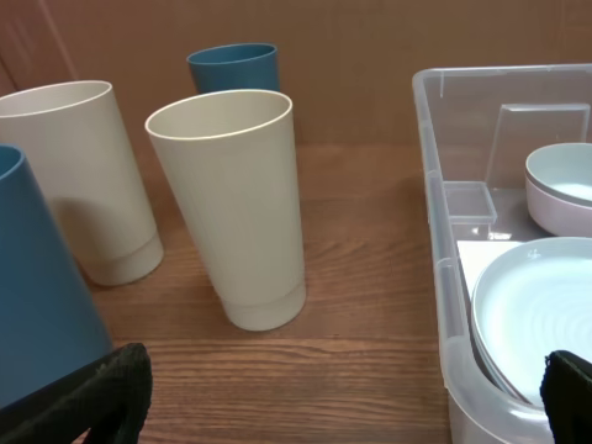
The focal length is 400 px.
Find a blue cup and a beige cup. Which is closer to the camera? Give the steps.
Blue cup: at (30, 328), depth ≈ 21.9 cm
Beige cup: at (234, 215), depth ≈ 24.5 cm
Comparison: 21.9 < 24.5
Closer: blue cup
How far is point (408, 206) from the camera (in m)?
0.45
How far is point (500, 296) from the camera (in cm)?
29.9
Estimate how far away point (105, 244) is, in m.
0.34
